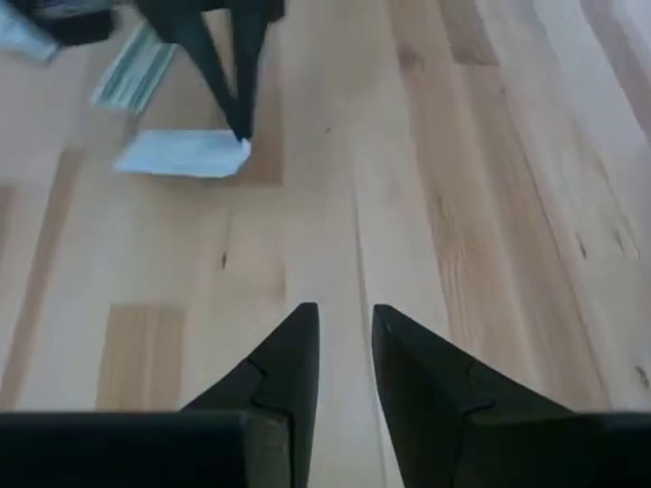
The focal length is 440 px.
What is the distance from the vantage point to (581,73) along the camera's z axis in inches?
13.84

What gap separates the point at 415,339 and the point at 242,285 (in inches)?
6.36

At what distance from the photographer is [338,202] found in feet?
0.876

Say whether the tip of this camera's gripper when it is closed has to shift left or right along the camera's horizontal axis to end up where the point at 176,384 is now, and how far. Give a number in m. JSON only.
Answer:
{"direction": "left", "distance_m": 0.077}

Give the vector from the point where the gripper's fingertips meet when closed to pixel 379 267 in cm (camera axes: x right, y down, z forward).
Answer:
(2.4, -0.5, 14.1)

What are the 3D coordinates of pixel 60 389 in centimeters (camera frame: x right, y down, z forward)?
(-12.3, 6.8, 19.9)

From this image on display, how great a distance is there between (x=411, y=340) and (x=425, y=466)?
2.2 cm

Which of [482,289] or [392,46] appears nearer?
[482,289]

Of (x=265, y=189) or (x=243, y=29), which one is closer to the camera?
(x=243, y=29)

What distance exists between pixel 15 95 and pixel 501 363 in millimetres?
333

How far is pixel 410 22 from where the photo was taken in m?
0.356

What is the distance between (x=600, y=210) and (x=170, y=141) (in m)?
0.276

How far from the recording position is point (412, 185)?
28.0 cm

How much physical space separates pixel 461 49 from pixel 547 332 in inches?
8.89

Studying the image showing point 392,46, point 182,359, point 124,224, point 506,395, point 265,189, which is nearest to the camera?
point 506,395

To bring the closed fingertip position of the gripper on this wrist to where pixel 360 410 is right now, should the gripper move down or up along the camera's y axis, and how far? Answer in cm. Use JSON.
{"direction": "down", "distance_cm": 6.1}

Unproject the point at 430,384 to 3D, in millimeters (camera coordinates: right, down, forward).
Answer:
(17, 22, 71)

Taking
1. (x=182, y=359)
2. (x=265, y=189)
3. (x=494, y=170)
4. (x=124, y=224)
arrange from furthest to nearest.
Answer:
1. (x=494, y=170)
2. (x=265, y=189)
3. (x=124, y=224)
4. (x=182, y=359)

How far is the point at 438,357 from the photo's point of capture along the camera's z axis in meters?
0.078

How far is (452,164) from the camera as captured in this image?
0.292 meters

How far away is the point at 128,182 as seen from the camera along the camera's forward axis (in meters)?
0.255

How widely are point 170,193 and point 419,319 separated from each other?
15.8 centimetres

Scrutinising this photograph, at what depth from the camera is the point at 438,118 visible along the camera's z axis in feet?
1.018

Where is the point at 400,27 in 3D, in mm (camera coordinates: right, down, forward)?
(59, -171, 351)

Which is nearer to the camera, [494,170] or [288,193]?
[288,193]

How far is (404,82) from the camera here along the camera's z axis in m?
0.323

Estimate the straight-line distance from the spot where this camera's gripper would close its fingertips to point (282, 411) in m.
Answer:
0.052
